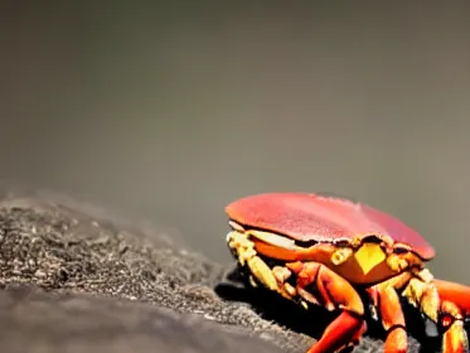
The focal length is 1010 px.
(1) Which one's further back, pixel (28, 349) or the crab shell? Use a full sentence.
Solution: For pixel (28, 349) versus the crab shell, the deeper object is the crab shell.
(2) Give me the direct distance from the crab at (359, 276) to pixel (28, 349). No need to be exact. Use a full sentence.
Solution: The crab at (359, 276) and pixel (28, 349) are 3 inches apart.
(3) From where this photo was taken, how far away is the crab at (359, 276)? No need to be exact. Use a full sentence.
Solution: The distance from the camera to the crab at (359, 276) is 8 inches.
